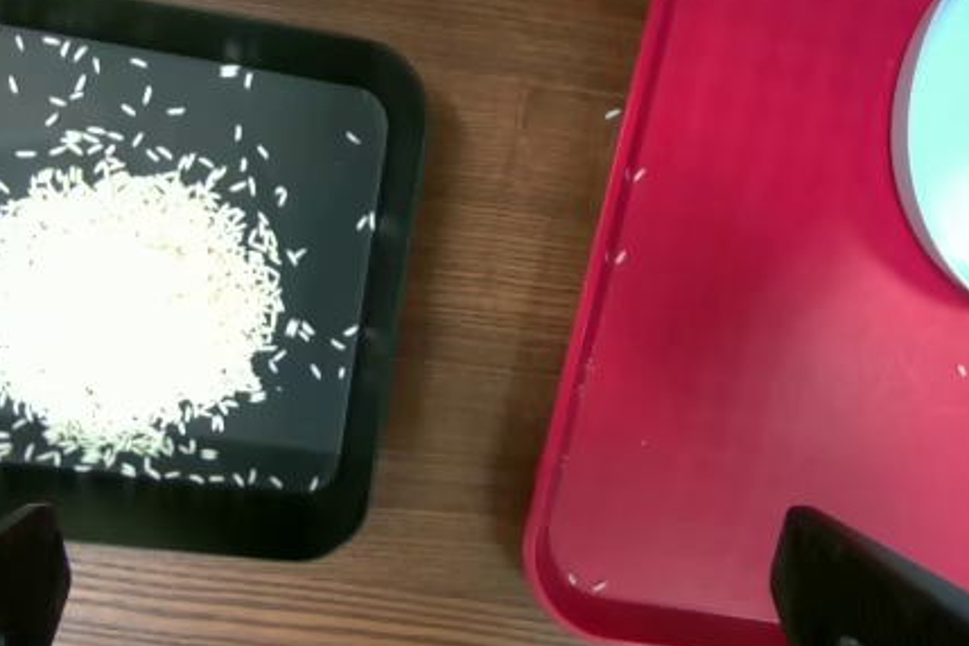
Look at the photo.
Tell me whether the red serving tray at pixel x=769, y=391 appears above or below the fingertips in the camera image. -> Above
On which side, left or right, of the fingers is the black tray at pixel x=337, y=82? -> Left
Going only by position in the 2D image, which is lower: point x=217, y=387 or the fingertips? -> The fingertips
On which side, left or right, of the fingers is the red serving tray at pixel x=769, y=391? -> Right
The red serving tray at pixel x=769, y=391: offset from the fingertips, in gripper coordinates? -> 15.4 centimeters right, 11.4 centimeters down, 20.1 centimeters forward
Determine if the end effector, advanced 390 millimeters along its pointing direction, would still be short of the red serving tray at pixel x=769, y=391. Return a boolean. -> False
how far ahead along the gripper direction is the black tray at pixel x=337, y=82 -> 21.7 centimeters
